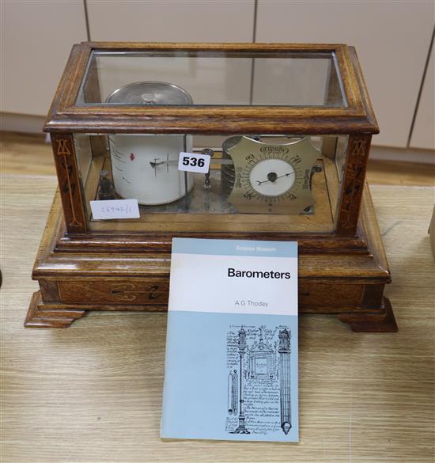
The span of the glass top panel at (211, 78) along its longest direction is 29cm.
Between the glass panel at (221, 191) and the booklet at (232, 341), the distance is 18cm.
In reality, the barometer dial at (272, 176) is 9cm wide.
